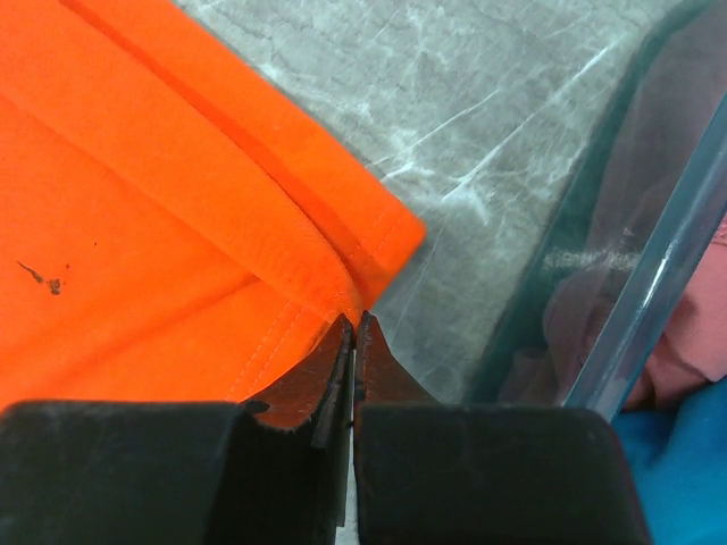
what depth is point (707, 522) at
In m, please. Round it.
It's about 0.12 m away.
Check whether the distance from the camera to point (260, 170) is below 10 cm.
no
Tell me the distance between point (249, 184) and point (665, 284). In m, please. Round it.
approx 0.13 m
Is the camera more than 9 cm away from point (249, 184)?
yes
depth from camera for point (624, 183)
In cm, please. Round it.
Depth: 17 cm.
